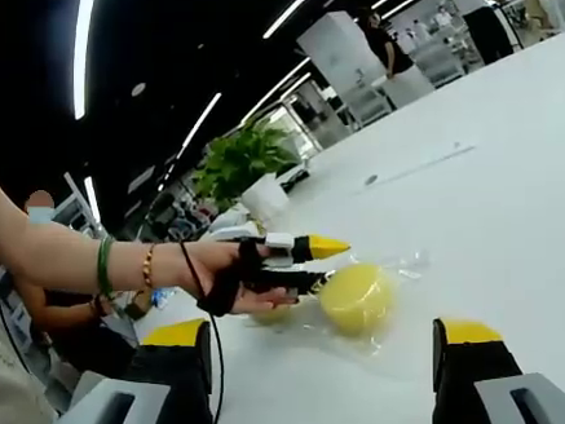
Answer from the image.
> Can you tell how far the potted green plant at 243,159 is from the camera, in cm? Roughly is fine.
85 cm
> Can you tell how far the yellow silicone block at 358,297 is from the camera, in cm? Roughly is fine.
26 cm
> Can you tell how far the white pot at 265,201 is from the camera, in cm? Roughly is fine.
90 cm
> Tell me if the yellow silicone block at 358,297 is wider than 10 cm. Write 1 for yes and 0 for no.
0
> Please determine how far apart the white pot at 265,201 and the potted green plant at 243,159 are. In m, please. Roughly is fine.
0.16 m
